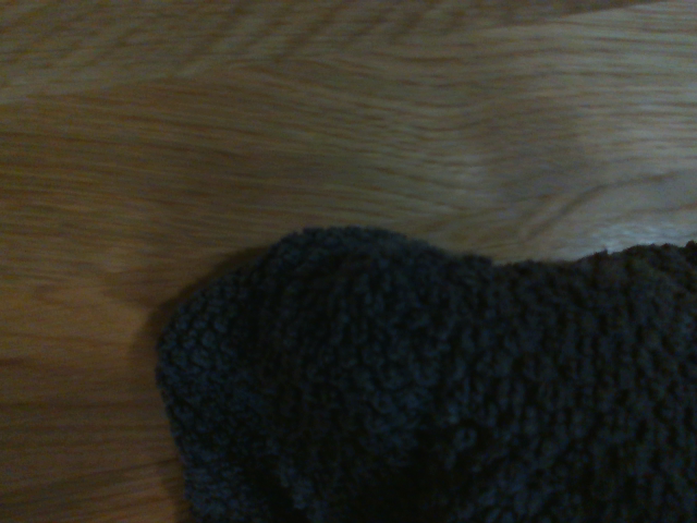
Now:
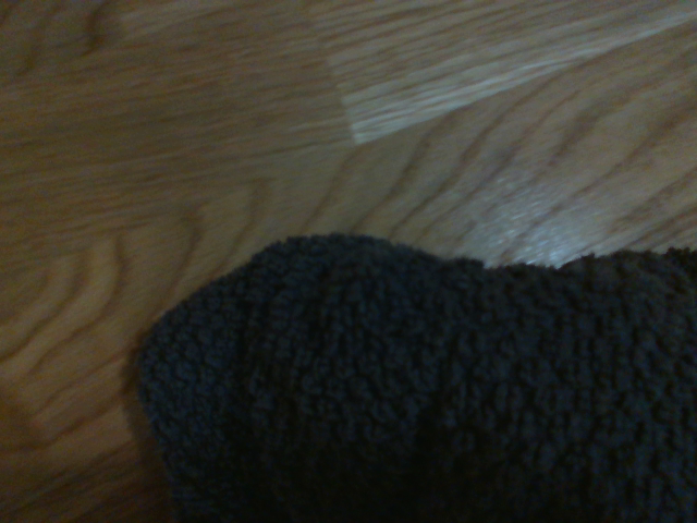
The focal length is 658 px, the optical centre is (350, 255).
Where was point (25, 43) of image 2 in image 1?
out of view
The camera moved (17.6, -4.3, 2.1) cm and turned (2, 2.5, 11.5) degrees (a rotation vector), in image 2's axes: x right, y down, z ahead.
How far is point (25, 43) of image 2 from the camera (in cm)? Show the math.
Same point in image 1: out of view, so can't triangulate
Estimated depth ≈ 17.1 cm
